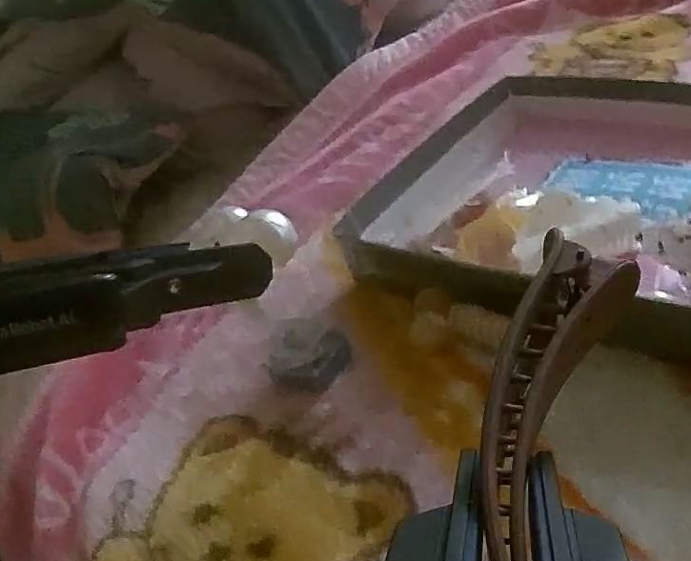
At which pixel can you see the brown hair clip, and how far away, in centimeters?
(535, 386), 10.1 centimeters

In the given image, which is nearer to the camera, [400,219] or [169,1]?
[400,219]

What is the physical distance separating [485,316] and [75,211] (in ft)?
1.418

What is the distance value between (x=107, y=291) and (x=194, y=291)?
0.043 meters

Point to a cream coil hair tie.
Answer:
[433,320]

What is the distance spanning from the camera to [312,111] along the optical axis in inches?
23.62

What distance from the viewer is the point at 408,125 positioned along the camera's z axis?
1.779ft

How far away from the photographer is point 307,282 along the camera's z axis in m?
0.399

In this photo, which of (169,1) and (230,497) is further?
(169,1)

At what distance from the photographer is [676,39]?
1.634 feet

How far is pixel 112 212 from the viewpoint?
57.2 centimetres

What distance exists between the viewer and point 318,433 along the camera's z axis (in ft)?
0.933

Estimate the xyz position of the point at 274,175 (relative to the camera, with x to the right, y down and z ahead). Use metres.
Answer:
(-0.072, -0.101, 0.564)

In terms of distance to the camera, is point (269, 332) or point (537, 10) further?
point (537, 10)

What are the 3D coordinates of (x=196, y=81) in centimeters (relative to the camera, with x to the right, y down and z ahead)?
(-18.4, -23.0, 64.8)

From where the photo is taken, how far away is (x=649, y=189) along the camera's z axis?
32.4 cm

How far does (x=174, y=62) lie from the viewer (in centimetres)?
64.2

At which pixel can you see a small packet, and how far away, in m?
[311, 357], 0.300 m

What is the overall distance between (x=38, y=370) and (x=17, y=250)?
158mm

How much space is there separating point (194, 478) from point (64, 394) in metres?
0.171
